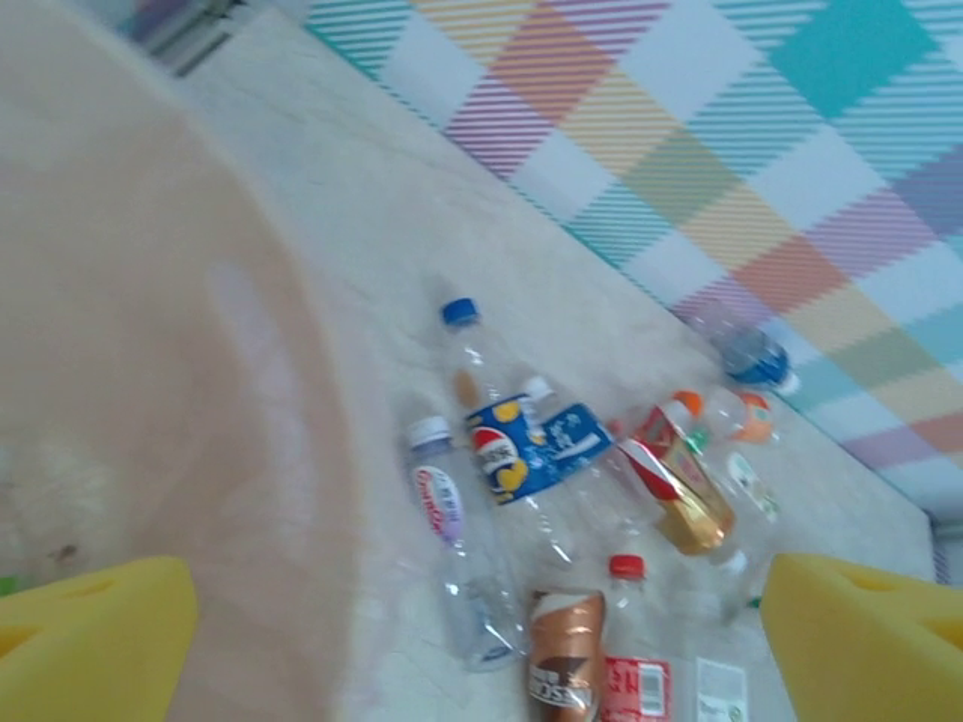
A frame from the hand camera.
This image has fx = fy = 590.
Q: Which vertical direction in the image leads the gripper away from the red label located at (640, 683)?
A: up
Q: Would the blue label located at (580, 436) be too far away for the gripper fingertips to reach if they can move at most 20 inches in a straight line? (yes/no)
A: no
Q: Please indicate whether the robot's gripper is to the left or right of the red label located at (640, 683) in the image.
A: left
